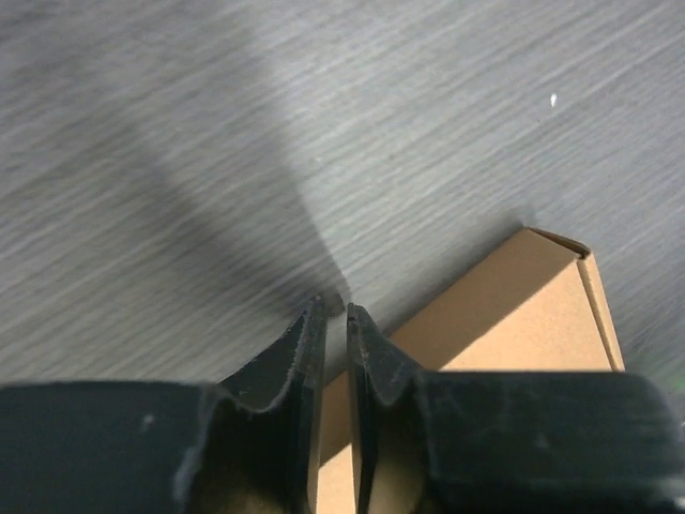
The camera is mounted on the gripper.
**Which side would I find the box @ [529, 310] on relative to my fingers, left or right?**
Right.

